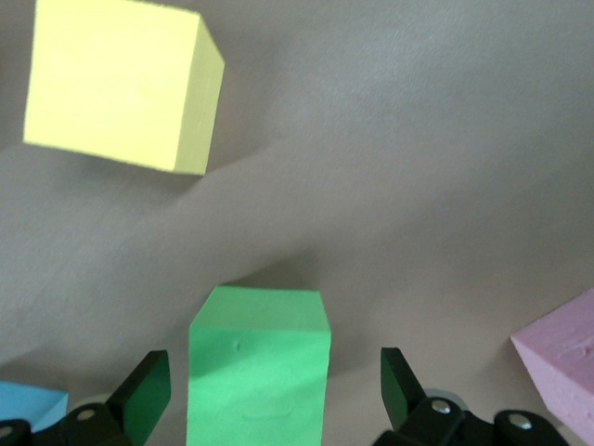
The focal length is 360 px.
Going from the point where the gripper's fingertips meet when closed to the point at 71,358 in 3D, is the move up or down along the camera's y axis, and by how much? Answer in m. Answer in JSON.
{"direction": "down", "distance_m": 0.020}

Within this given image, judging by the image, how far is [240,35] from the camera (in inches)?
7.71

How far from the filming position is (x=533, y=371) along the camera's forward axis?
0.219 m

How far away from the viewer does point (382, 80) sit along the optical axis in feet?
0.663

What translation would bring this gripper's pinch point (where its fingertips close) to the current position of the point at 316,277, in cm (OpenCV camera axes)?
(2.1, -2.8, 5.0)

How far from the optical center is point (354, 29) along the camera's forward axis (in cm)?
19.8

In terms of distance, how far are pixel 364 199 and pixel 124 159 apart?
127 millimetres

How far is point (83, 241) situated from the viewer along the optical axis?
0.672ft

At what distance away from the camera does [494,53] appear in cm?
20.3

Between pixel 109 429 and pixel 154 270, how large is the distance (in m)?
0.122

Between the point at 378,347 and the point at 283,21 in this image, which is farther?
the point at 378,347

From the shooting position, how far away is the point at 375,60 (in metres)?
0.201

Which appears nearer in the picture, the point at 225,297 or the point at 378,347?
the point at 225,297

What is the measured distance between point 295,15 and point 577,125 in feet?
0.579

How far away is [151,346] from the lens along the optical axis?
8.43 inches

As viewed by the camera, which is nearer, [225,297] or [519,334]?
[225,297]

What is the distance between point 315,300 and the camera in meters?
0.199

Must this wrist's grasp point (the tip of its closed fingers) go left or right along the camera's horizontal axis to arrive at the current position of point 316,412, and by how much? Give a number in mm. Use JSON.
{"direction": "right", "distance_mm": 18}

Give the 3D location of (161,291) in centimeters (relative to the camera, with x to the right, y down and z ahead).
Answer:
(-8.1, 3.9, 21.0)

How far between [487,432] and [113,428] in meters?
0.102

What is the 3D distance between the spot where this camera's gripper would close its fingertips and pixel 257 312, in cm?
2.2

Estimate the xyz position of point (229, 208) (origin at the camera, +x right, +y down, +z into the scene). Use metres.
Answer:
(-0.040, -0.009, 0.207)

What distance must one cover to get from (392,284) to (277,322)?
0.086 metres

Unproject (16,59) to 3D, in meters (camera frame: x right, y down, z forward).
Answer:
(-0.153, -0.089, 0.193)
